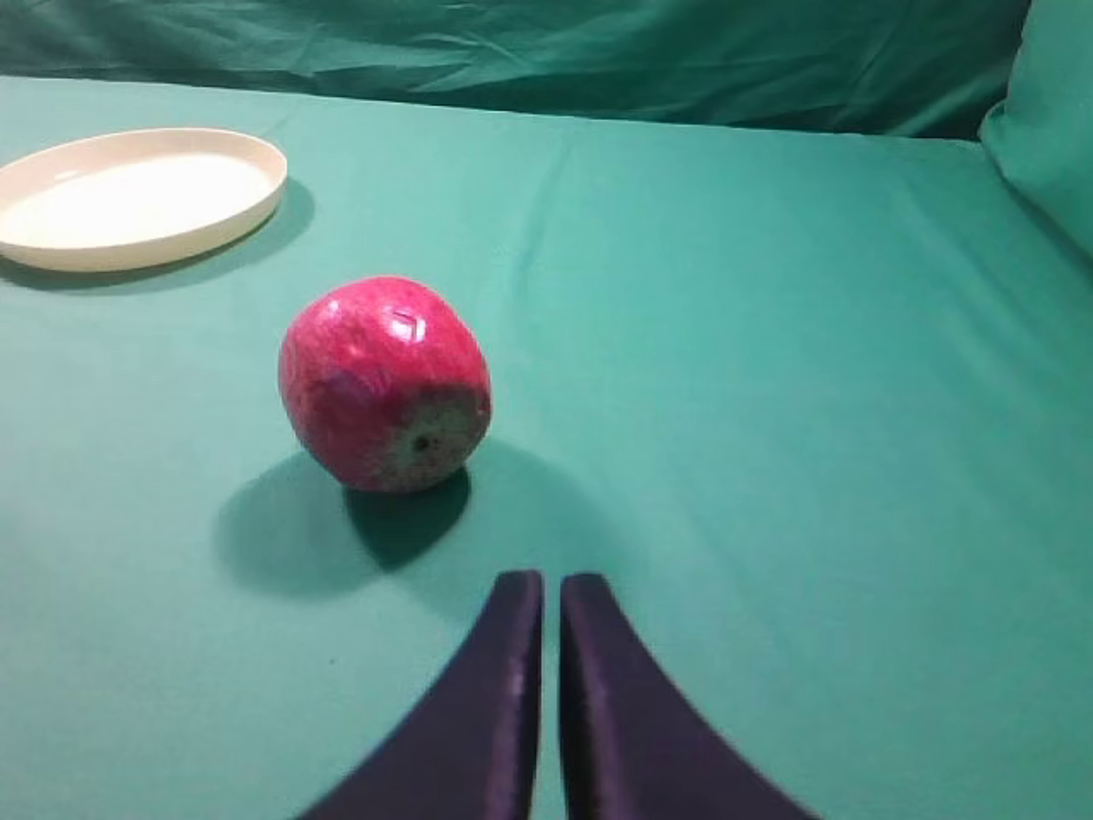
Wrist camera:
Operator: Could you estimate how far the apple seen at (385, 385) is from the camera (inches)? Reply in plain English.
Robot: The apple seen at (385, 385) appears at a camera distance of 11.2 inches.
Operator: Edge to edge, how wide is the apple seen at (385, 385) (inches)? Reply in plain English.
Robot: The estimated width of the apple seen at (385, 385) is 2.8 inches.
